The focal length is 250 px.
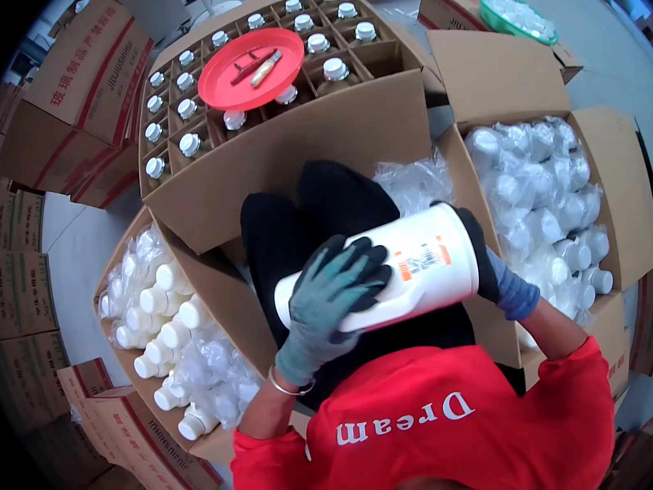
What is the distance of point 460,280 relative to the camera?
243 millimetres

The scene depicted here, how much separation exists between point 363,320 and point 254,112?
46.4cm

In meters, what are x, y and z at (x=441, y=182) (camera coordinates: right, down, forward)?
(0.278, -0.154, 0.551)

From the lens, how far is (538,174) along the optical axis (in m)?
0.483

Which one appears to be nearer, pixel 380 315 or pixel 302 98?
pixel 380 315

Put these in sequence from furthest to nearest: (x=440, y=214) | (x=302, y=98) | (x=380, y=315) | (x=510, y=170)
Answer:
1. (x=510, y=170)
2. (x=302, y=98)
3. (x=440, y=214)
4. (x=380, y=315)

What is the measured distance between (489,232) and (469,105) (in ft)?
1.221

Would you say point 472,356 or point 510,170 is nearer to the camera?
point 472,356

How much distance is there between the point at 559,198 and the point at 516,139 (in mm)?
212

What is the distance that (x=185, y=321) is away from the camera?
0.590m

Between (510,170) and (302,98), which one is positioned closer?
(302,98)

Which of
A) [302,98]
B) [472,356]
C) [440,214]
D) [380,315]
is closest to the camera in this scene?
[380,315]

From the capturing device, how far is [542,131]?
1.560ft

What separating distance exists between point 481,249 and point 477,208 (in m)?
0.355

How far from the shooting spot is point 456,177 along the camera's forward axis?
558 millimetres

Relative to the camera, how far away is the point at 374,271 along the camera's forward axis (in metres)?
0.249

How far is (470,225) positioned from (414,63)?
410 mm

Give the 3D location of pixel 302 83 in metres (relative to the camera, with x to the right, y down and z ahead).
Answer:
(-0.056, -0.330, 0.436)

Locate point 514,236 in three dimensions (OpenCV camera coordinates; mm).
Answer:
(453, -20, 484)

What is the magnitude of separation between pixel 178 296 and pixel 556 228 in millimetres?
1112

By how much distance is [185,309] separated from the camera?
1.961 ft

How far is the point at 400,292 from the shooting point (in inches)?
9.36

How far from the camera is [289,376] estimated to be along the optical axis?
0.860ft
